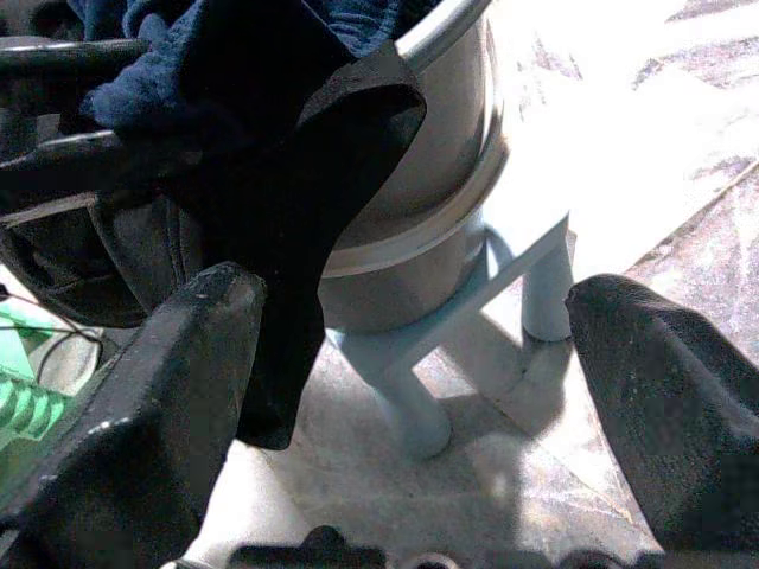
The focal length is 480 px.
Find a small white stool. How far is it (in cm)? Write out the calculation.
Pixel: (528, 219)
Edge pixels: (378, 401), (567, 218)
Span in the image = √((567 - 378)² + (401 - 218)²) = 263 px
True span ≈ 28.6 cm
Distance = focal length · true span / span in the image = 480 · 28.6 / 263 = 52.2 cm
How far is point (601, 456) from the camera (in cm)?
59.9
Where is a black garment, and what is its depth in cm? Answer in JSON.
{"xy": [673, 388], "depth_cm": 6.8}
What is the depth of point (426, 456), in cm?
65.4
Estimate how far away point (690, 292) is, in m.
0.666
